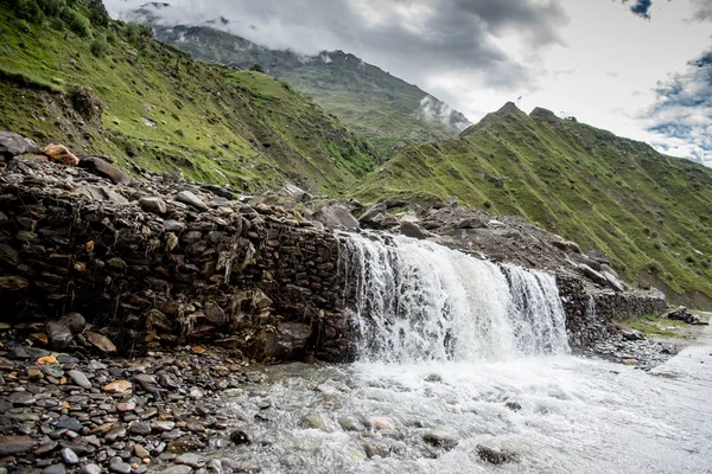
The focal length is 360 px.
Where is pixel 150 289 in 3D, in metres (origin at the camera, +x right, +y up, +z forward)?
(-5.10, -1.31, 8.98)

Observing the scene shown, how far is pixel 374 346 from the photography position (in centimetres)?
1310

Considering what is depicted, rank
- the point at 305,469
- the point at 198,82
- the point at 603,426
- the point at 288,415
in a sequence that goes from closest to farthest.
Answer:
1. the point at 305,469
2. the point at 288,415
3. the point at 603,426
4. the point at 198,82

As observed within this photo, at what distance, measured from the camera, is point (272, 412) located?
304 inches

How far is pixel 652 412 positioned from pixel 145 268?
15682mm

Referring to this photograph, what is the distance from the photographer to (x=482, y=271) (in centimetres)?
2019

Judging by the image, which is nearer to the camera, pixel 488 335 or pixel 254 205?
pixel 254 205

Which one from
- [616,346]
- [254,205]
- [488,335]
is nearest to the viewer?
[254,205]

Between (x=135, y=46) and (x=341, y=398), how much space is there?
3030 inches

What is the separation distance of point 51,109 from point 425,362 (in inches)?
800

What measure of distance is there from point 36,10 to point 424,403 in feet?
141

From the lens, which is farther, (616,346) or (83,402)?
(616,346)

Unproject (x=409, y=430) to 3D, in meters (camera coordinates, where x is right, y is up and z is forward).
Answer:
(1.18, -4.25, 7.94)

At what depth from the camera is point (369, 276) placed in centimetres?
1391

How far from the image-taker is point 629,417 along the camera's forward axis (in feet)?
35.8

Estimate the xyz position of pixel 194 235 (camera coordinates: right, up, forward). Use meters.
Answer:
(-4.39, 0.05, 9.83)

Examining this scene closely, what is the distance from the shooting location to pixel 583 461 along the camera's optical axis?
769 cm

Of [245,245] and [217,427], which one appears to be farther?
[245,245]

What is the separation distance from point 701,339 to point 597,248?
52.3 m

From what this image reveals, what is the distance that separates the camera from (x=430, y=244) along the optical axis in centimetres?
2088

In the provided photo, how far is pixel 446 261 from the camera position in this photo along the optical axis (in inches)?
727

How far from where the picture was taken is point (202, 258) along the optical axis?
9.97 metres

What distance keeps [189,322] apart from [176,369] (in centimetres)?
148
